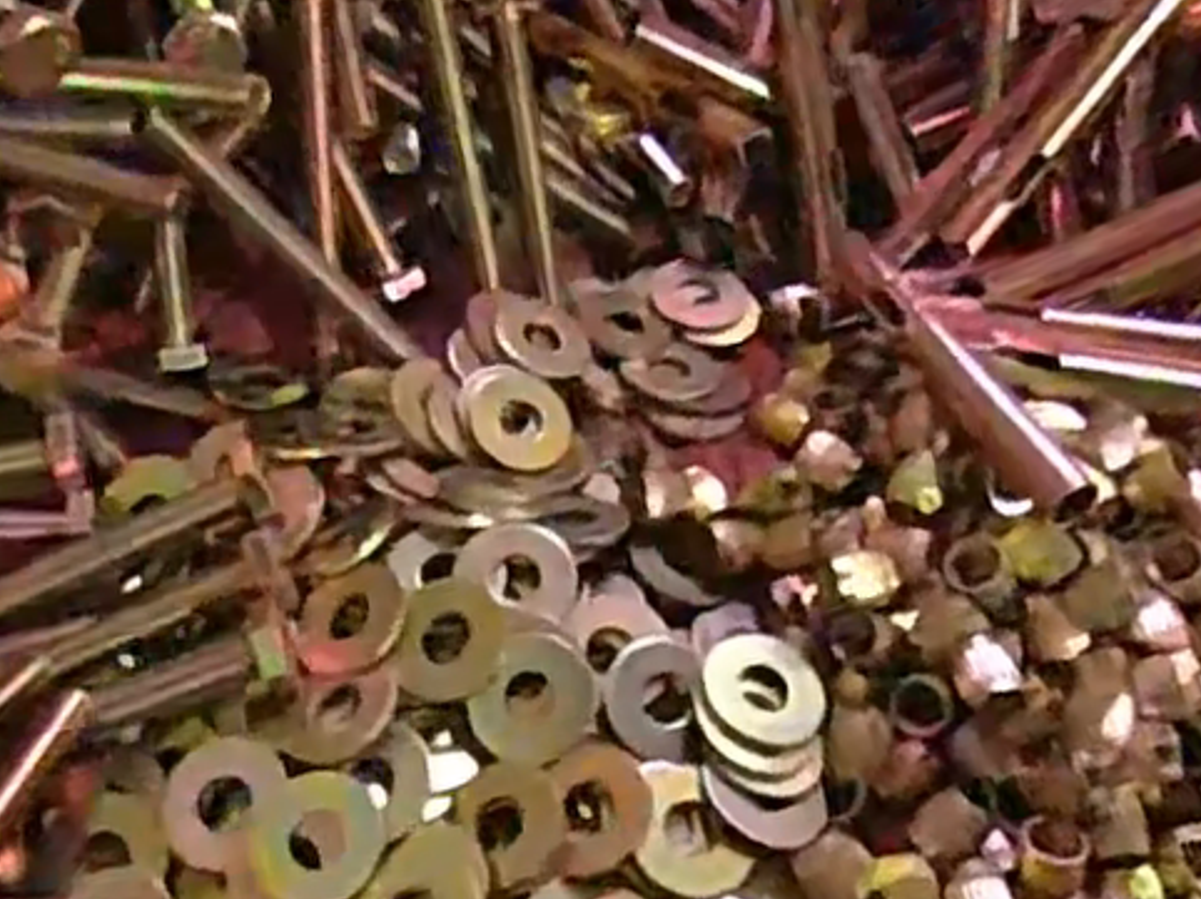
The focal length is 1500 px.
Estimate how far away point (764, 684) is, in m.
0.289
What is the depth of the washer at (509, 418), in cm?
34.1
